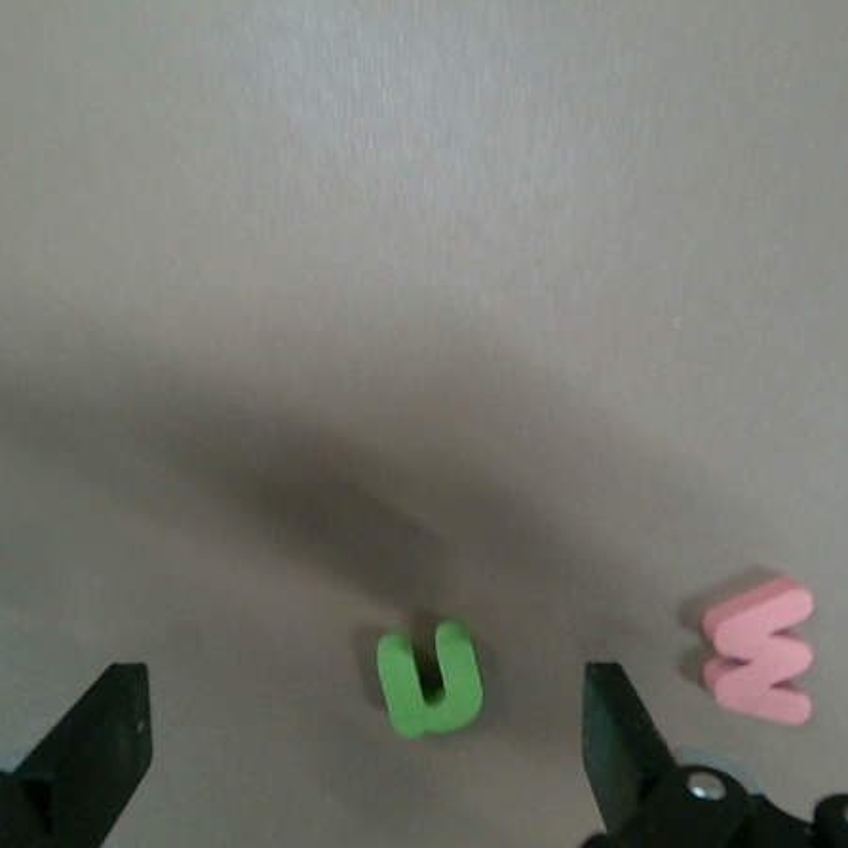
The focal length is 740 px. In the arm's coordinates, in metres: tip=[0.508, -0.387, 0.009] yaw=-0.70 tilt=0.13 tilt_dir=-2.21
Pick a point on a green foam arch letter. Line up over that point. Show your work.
Green foam arch letter: at (459, 700)
Where the gripper would land: (372, 635)
Error right in the image ≈ 0.021 m
Error up in the image ≈ -0.014 m
Image right, in the arm's axes = (cos(yaw), sin(yaw)) = (cos(-0.70), sin(-0.70)) = (0.765, -0.644)
Image up, in the arm's axes = (-sin(yaw), cos(yaw)) = (0.644, 0.765)
Move = error right · image right + error up · image up = 0.021 · (0.765, -0.644) + (-0.014) · (0.644, 0.765) = (0.007, -0.024) m
Target = tip + move = (0.508, -0.387) + (0.007, -0.024) = (0.515, -0.411) m
Length of the move = √(0.007² + (-0.024)²) = 0.025 m
Lined up already (within 0.02 m)? 0.025 ≥ 0.02, so no
